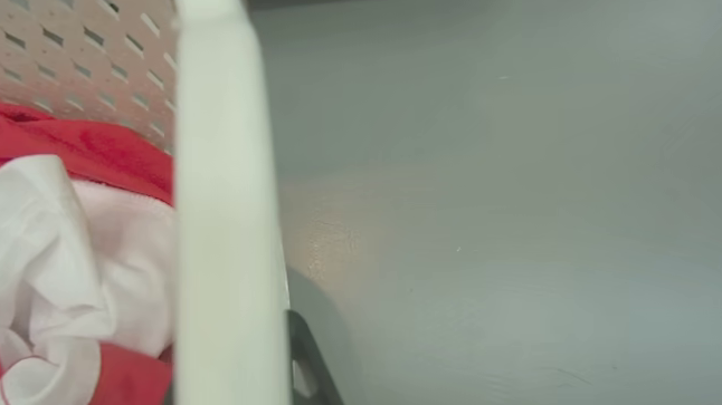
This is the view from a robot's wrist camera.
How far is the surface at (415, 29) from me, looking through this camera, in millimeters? 224 mm
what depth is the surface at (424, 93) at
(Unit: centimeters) 21.7 cm
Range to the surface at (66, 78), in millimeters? 185 mm
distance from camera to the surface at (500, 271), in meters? 0.195 m
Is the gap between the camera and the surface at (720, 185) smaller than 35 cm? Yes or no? yes
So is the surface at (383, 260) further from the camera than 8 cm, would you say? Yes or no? yes
